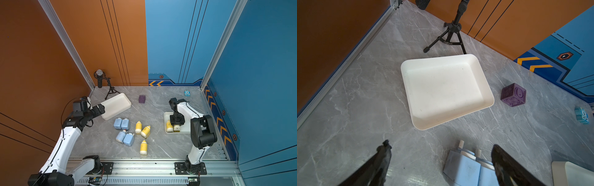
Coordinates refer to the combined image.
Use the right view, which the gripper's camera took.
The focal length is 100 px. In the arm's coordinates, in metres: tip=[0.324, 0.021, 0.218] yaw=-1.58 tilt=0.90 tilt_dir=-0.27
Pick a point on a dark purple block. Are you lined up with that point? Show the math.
Dark purple block: pixel (512, 94)
Where the gripper would land, going straight down: (418, 142)
Error right in the image ≈ 0.309 m
Error up in the image ≈ 0.139 m
Image right, in the arm's axes = (cos(yaw), sin(yaw)) = (cos(-1.58), sin(-1.58)) = (-0.009, -1.000)
Image up, in the arm's axes = (-sin(yaw), cos(yaw)) = (1.000, -0.009)
Move = error right · image right + error up · image up = 0.309 · (-0.009, -1.000) + 0.139 · (1.000, -0.009) = (0.136, -0.310) m
New position = tip + move = (0.324, 0.021) + (0.136, -0.310) = (0.460, -0.289) m
Distance to move = √(0.136² + (-0.310)²) = 0.339 m
Lined up (within 0.02 m)? 0.339 ≥ 0.02, so no
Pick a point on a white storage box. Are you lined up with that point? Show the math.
White storage box: pixel (441, 90)
Where the gripper would land, going straight down: (418, 142)
Error right in the image ≈ 0.063 m
Error up in the image ≈ 0.147 m
Image right, in the arm's axes = (cos(yaw), sin(yaw)) = (cos(-1.58), sin(-1.58)) = (-0.009, -1.000)
Image up, in the arm's axes = (-sin(yaw), cos(yaw)) = (1.000, -0.009)
Move = error right · image right + error up · image up = 0.063 · (-0.009, -1.000) + 0.147 · (1.000, -0.009) = (0.146, -0.064) m
New position = tip + move = (0.324, 0.021) + (0.146, -0.064) = (0.470, -0.043) m
Distance to move = √(0.146² + (-0.064)²) = 0.159 m
Lined up (within 0.02 m)? 0.159 ≥ 0.02, so no
